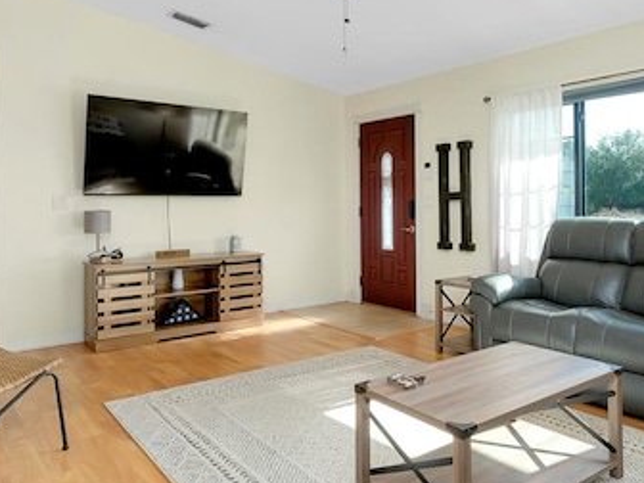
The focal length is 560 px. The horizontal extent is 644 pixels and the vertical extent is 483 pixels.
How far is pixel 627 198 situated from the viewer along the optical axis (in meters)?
4.06

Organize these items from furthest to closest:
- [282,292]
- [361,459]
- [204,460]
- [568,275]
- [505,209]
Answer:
[282,292] → [505,209] → [568,275] → [204,460] → [361,459]

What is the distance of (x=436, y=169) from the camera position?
5297 millimetres

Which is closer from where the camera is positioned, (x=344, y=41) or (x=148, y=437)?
(x=148, y=437)

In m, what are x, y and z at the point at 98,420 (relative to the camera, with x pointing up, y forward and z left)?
(-0.93, 3.14, 1.16)

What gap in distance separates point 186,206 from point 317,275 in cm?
171

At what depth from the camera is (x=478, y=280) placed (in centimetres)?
381

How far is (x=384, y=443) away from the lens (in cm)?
271

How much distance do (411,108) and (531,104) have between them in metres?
1.46

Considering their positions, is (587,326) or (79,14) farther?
(79,14)

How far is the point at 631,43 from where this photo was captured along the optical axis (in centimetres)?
374

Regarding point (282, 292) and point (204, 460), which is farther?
point (282, 292)

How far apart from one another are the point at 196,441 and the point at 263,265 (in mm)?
3005

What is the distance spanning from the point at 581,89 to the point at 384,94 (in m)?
2.23

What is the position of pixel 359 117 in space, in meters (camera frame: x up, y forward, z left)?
(1.40, 6.20, -0.44)

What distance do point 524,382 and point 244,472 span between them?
4.05 ft

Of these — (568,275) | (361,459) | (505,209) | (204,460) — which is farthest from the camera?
(505,209)

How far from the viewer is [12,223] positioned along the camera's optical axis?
180 inches

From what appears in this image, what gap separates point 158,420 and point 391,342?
2.11 metres

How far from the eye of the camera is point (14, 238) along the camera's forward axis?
4593 mm

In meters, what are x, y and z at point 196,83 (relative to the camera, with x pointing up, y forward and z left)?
(1.52, 5.33, 1.18)

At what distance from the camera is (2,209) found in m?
4.53

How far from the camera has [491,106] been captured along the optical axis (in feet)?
15.3
